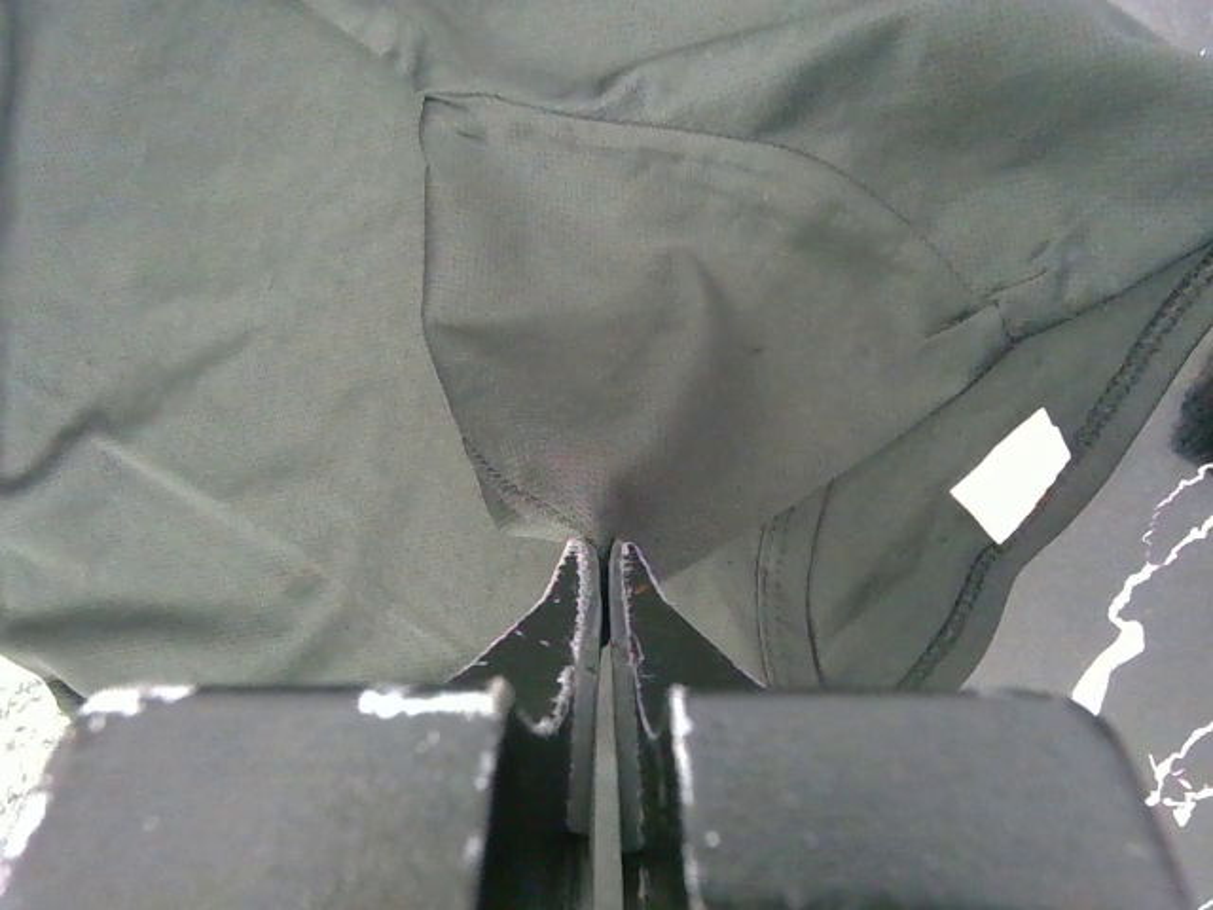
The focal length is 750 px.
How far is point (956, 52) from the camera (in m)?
0.178
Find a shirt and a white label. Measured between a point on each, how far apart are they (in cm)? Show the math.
Shirt: pixel (664, 323), depth: about 20.1 cm
White label: pixel (1009, 474), depth: about 20.0 cm
Gap in the image plane: about 10.2 cm
Depth gap = 20.1 - 20.0 = 0.1 cm
Straight-line distance = sqrt(gap in the image plane^2 + depth gap^2) = sqrt(10.2^2 + 0.1^2) = 10.2 cm
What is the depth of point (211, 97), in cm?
21.8
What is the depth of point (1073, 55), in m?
0.173
